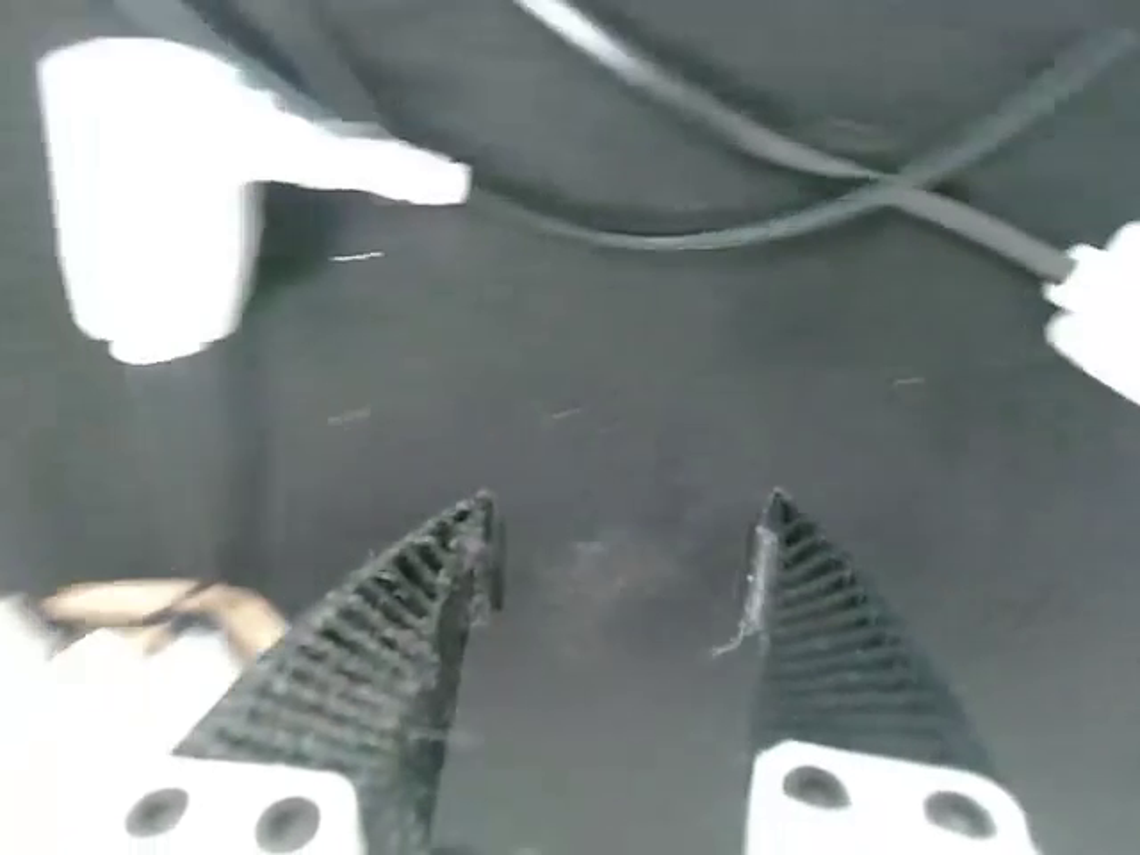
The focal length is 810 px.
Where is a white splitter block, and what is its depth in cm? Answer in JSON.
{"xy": [152, 198], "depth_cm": 15.5}
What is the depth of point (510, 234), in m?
0.162
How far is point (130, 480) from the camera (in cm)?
19.2
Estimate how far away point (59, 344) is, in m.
0.176
